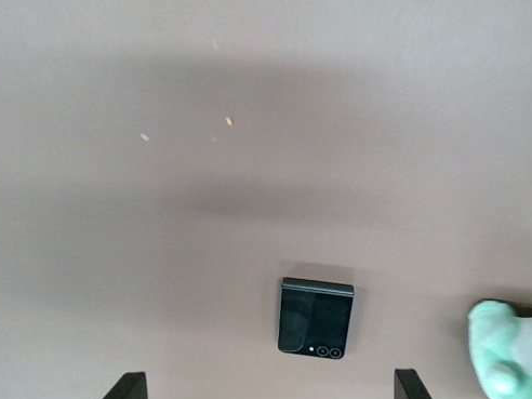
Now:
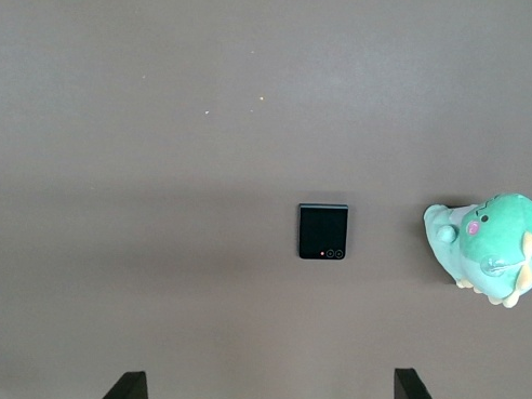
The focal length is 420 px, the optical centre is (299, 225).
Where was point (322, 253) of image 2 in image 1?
[311, 349]
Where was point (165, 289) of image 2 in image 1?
[101, 360]
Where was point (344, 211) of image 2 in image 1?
[348, 299]
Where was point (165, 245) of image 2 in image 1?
[97, 309]
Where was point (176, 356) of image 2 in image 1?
out of view
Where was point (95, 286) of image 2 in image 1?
[13, 345]
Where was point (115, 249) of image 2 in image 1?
[32, 306]
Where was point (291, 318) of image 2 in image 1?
out of view
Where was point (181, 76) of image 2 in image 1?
[100, 76]
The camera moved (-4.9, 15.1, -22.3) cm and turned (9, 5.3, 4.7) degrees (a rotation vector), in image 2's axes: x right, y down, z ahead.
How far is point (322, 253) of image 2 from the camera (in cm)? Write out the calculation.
Same point in image 1: (311, 349)
Lens distortion: small
With the camera's turn undone = (311, 349) rotated by (-9, -5.3, -4.7) degrees = (285, 425)
Parallax in y = 425 - 253 = 172 px
Pixels from centre = 425 - 225 = 200 px
Depth = (focal length · move down - pixels from centre · move ahead) / parallax = (420 · 15.1 - 200 · (-22.3)) / 172 = (6342 - (-4460)) / 172 = 10802 / 172 = 62.8 cm
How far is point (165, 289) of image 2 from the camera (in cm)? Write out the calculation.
Same point in image 1: (101, 360)
Lens distortion: small
With the camera's turn undone = (101, 360) rotated by (-9, -5.3, -4.7) degrees = (51, 467)
Parallax in y = 467 - 289 = 178 px
Pixels from centre = 467 - 225 = 242 px
Depth = (focal length · move down - pixels from centre · move ahead) / parallax = (420 · 15.1 - 242 · (-22.3)) / 178 = (6342 - (-5396.6)) / 178 = 11738.6 / 178 = 65.9 cm
